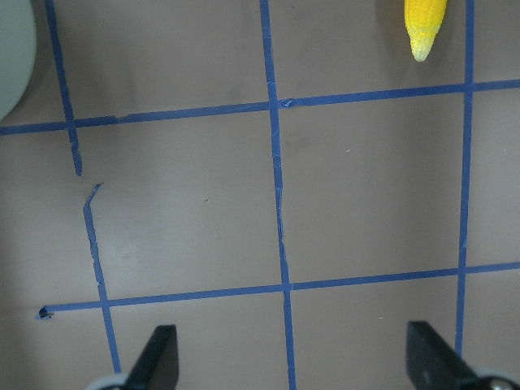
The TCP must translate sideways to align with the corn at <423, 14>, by sixteen centimetres to the right.
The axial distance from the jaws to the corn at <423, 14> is twenty-six centimetres.
